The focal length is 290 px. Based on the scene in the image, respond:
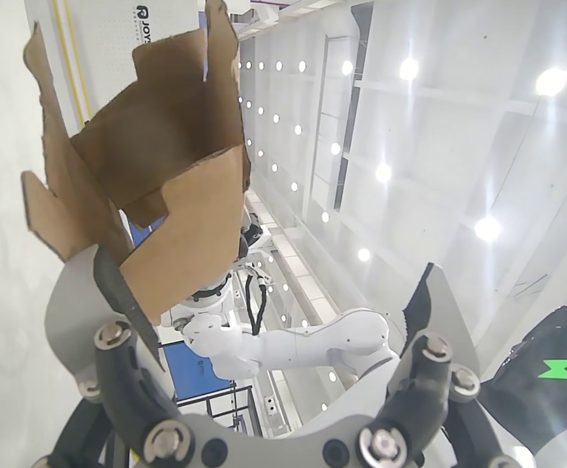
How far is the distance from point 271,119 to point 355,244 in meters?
4.207

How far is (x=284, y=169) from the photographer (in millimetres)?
7792

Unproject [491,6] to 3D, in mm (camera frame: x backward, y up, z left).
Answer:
(-3530, 2869, -2618)

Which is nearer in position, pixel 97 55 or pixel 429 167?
pixel 97 55

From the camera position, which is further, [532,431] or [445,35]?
[445,35]

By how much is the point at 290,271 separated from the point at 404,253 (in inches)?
107.01

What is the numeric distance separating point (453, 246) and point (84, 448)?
16.621 ft

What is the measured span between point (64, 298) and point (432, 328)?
0.117m

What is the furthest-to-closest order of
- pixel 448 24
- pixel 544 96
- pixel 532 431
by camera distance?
pixel 448 24, pixel 544 96, pixel 532 431

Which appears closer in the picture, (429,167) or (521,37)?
(521,37)

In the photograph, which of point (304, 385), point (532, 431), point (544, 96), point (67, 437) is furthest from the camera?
point (304, 385)

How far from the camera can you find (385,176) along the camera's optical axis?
5311mm

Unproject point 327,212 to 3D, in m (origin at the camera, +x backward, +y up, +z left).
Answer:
(-6.642, 0.488, -1.006)

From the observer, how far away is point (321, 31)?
20.107ft

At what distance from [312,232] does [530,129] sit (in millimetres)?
4511

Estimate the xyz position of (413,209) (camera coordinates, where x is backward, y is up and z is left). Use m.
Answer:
(-4.870, 0.413, -2.207)

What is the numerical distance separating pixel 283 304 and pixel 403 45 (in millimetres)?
5349

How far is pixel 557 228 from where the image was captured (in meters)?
3.363

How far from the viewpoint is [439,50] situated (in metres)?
4.193

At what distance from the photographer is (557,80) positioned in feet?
10.209

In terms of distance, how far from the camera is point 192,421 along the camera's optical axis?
59 mm

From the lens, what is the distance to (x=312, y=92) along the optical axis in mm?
6537

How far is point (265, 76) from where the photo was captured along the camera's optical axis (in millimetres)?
7829
